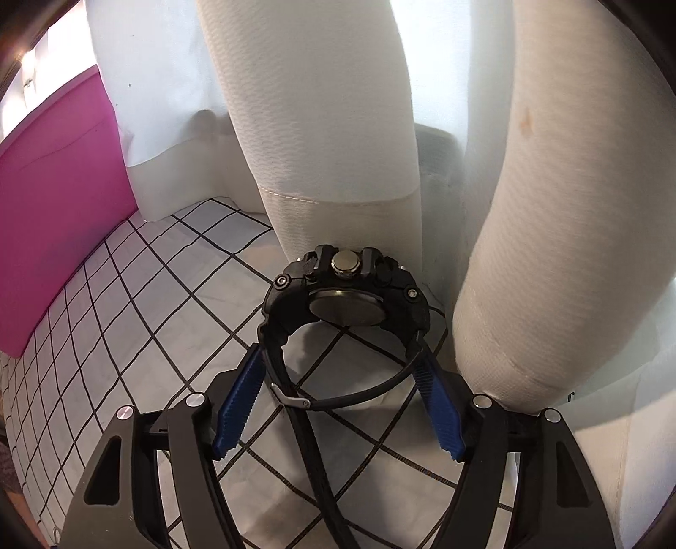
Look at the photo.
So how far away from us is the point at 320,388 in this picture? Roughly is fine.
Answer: Approximately 11 centimeters.
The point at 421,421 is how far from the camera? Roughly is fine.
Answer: Approximately 10 centimeters.
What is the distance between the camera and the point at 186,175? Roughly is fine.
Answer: Approximately 18 centimeters.
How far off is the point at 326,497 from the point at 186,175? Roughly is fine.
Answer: Approximately 24 centimeters.
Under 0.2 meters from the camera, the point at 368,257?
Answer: Yep.
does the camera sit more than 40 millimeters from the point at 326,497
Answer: Yep.
